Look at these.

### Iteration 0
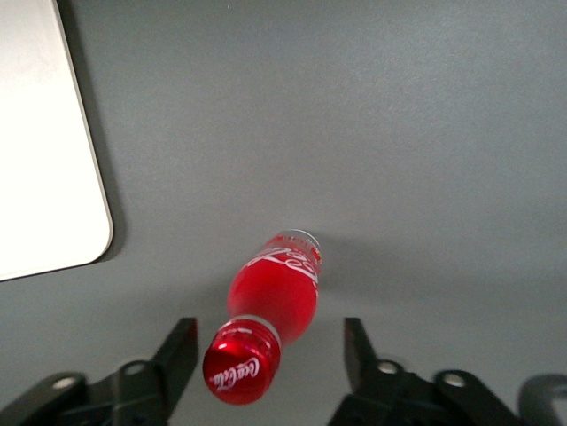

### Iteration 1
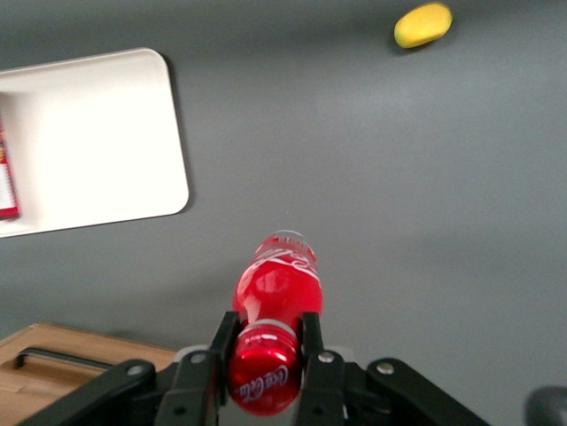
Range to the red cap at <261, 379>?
approx. 11.7 centimetres
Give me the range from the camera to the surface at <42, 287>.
approx. 60.4 centimetres
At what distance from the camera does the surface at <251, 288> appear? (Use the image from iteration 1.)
approx. 17.3 centimetres
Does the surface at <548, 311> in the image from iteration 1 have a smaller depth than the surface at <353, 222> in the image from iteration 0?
no
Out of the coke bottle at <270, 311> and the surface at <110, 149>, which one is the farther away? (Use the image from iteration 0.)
the surface at <110, 149>
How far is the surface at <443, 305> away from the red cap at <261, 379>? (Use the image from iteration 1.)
approx. 55.4 centimetres
